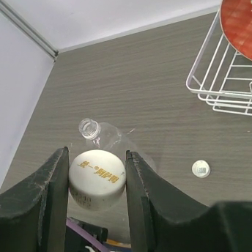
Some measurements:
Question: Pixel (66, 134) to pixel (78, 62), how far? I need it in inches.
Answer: 10.9 in.

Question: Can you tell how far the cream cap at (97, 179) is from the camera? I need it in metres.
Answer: 0.133 m.

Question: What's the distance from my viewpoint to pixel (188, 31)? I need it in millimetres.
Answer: 730 mm.

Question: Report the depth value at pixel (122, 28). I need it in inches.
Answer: 35.3 in.

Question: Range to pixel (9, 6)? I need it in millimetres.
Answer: 931 mm.

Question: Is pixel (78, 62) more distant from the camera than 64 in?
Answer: No.

